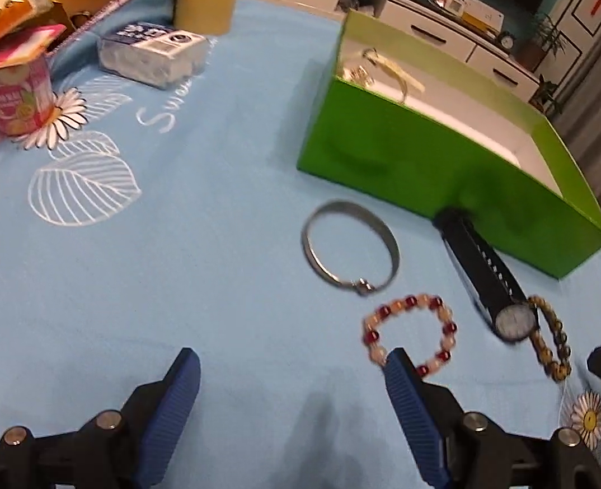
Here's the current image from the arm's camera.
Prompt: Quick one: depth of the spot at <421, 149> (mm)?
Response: about 199 millimetres

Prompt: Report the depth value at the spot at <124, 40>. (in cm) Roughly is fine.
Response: about 22 centimetres

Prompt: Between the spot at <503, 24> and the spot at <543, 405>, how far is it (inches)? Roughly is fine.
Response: about 98 inches

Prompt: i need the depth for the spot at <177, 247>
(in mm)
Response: about 170 millimetres

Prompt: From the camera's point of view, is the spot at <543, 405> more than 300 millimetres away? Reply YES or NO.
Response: NO

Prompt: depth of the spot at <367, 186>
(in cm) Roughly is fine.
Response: about 23 centimetres

